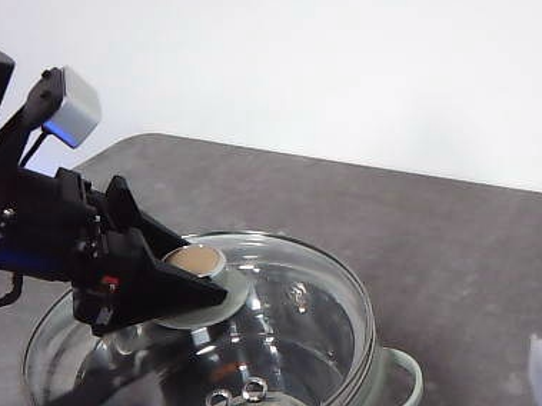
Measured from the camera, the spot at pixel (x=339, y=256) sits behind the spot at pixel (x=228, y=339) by nineteen centimetres.
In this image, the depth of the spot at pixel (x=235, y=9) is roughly ninety-four centimetres.
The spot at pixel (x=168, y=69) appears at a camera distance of one hundred seven centimetres.
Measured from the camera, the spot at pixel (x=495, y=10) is seventy-three centimetres away.
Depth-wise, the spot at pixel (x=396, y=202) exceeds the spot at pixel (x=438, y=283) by fifteen centimetres.
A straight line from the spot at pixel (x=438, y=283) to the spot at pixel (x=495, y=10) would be thirty-two centimetres long.
